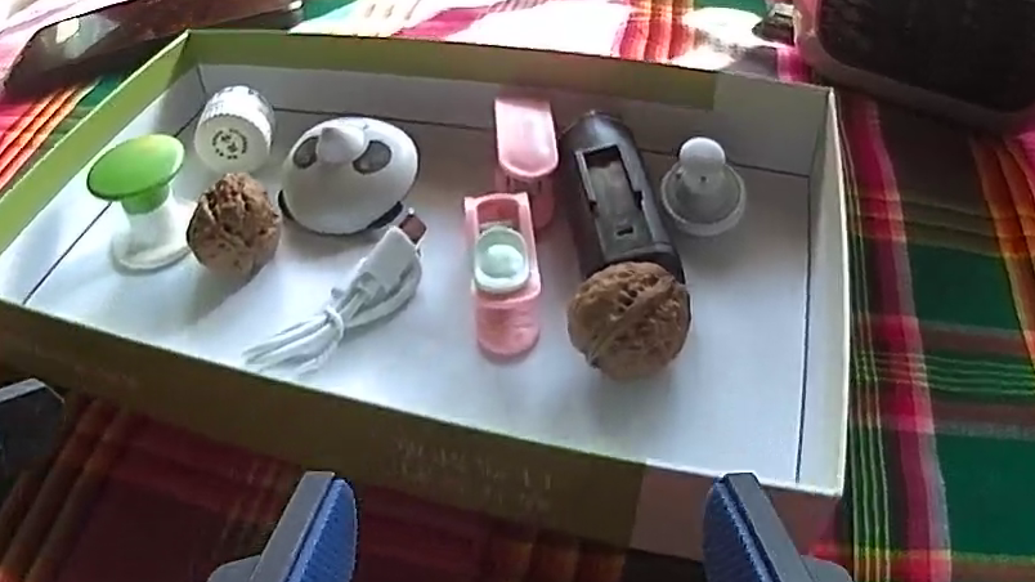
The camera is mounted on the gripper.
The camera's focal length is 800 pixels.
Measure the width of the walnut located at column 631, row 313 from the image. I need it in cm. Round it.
About 3 cm.
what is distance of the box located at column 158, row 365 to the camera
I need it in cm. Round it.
About 17 cm.
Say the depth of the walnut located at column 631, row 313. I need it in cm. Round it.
About 18 cm.
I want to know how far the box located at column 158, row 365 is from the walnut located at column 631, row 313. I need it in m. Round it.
About 0.11 m.
